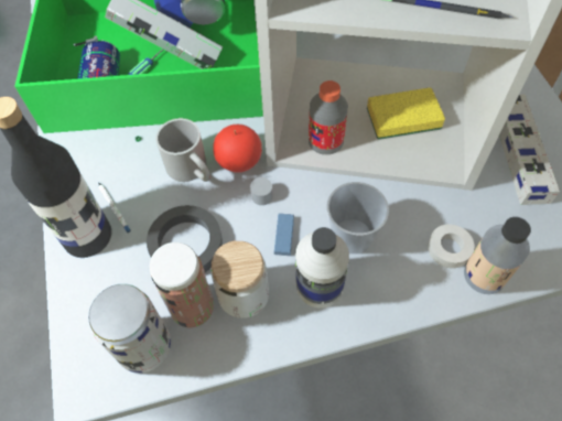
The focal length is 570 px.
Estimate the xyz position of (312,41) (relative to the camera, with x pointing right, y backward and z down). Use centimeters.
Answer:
(5.8, -105.3, -31.5)

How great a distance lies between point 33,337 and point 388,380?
0.962 metres

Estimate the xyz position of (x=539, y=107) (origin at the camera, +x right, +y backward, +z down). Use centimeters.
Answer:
(42.8, -96.3, -17.2)

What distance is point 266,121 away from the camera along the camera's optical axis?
32.16 inches

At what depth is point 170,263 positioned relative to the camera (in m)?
0.674

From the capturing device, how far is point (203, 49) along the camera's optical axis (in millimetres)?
969

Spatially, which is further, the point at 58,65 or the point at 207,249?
the point at 58,65

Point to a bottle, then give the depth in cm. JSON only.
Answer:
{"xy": [321, 268], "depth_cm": 70.4}

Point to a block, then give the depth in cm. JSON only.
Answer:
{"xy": [283, 234], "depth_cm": 84.0}

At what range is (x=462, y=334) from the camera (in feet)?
5.112

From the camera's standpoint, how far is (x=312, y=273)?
711mm

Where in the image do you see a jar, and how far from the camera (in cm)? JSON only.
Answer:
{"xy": [182, 284], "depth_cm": 66.4}

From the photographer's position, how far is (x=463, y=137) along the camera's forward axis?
920 mm

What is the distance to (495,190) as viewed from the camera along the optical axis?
0.886 meters

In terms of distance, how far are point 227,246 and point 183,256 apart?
0.232ft

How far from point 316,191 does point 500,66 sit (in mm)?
314

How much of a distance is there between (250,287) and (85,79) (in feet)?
1.385

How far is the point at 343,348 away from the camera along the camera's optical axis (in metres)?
0.770
